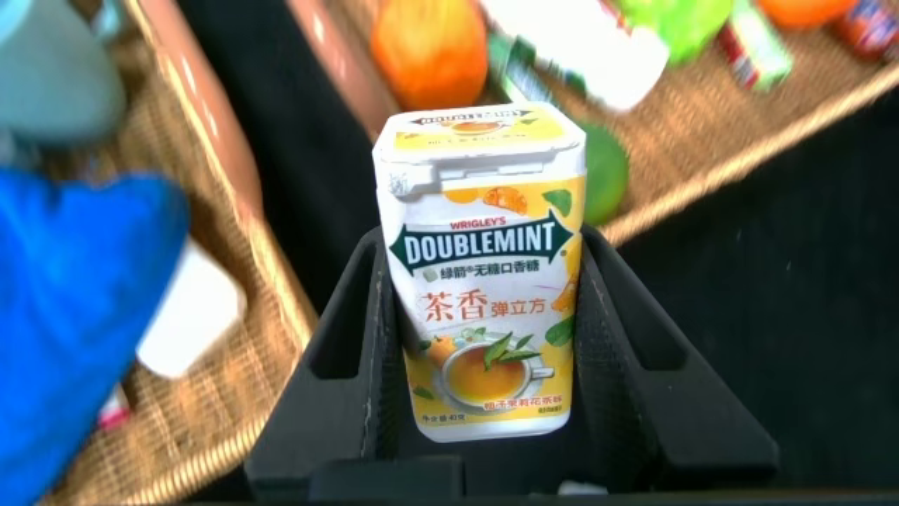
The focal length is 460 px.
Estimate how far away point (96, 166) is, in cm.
28.5
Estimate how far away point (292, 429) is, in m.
0.069
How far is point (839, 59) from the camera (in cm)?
33.9
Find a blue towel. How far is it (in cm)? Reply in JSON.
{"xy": [77, 309], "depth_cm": 20.7}
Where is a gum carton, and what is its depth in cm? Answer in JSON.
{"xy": [482, 267], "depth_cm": 9.6}
